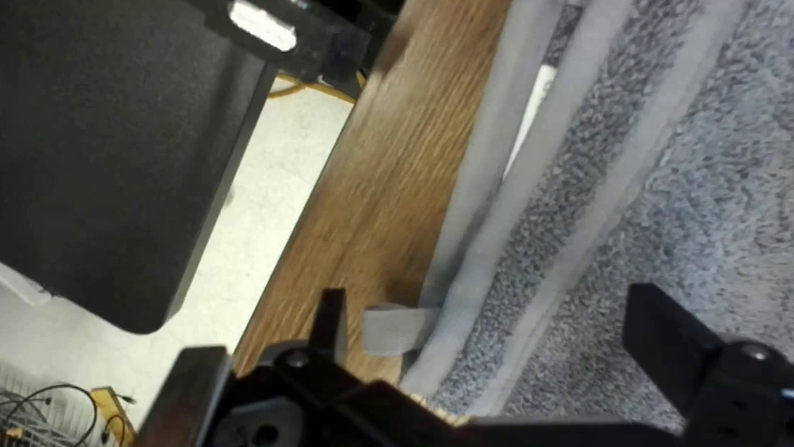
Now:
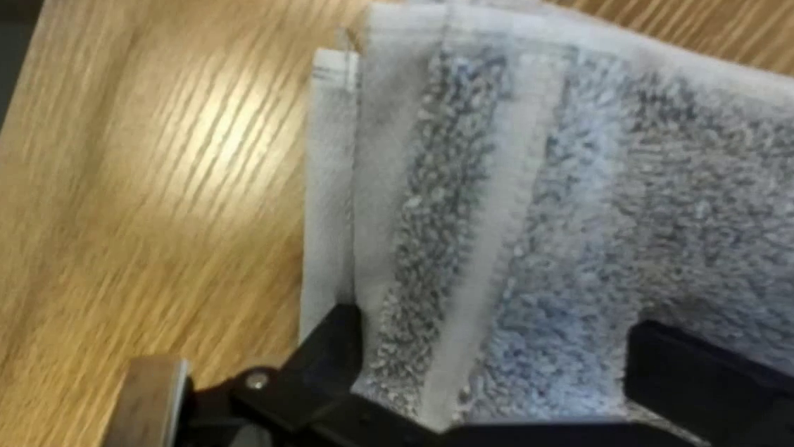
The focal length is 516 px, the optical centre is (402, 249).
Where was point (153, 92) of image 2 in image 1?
out of view
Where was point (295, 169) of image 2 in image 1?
out of view
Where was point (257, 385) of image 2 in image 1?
on the gripper
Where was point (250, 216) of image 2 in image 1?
out of view
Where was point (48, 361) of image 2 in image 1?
out of view
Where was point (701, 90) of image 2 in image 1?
out of view
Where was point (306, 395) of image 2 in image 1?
on the gripper
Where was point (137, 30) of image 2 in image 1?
out of view
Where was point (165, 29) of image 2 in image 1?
out of view
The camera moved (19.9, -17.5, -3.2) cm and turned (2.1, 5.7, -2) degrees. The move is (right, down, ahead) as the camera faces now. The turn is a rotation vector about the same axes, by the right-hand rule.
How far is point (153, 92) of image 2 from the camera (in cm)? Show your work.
Match in image 1: out of view, so can't triangulate
Depth ≈ 14.4 cm
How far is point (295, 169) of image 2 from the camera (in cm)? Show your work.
Match in image 1: out of view, so can't triangulate
Depth ≈ 14.9 cm
